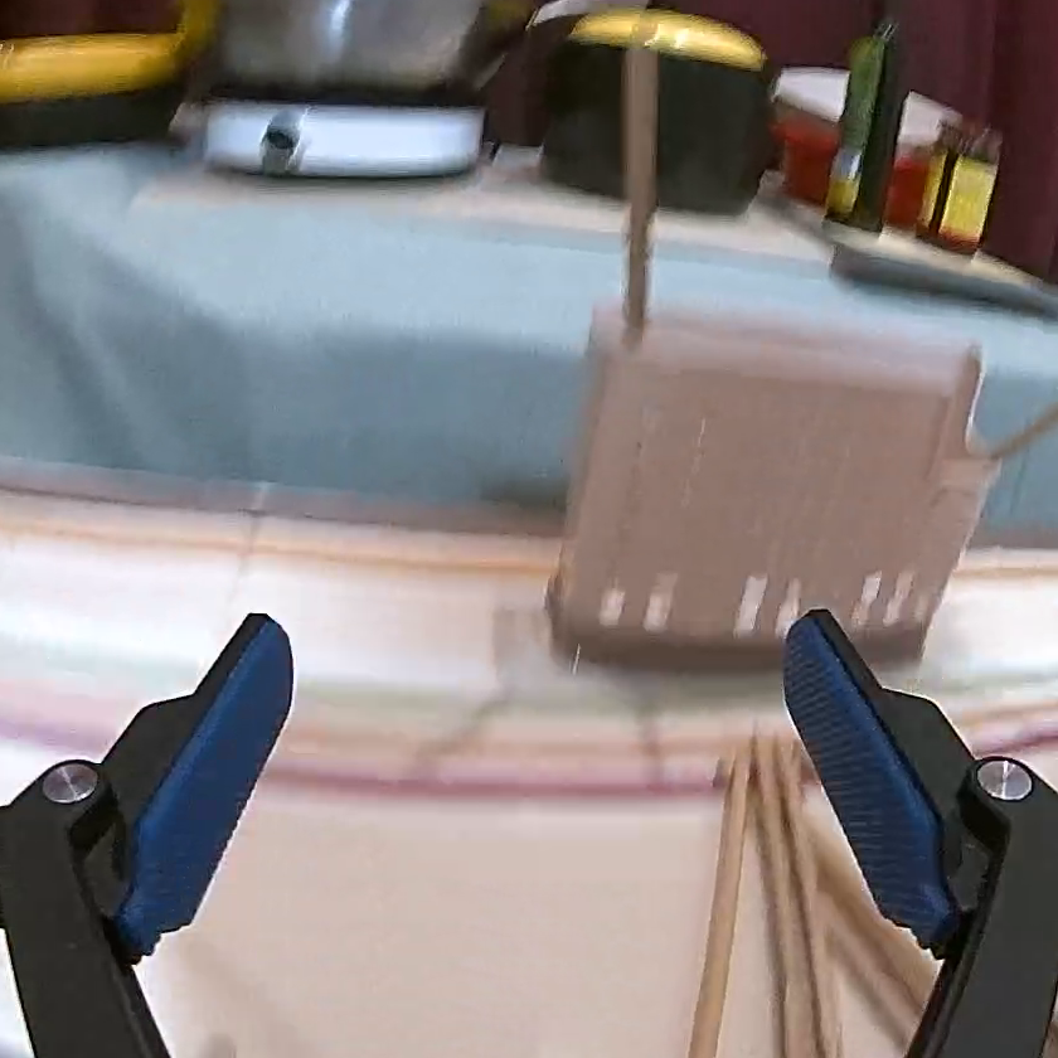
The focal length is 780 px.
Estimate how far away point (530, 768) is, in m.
0.27
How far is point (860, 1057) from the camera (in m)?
0.16
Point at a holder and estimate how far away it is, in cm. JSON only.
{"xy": [767, 494], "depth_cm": 28.5}
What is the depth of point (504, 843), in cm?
23.4
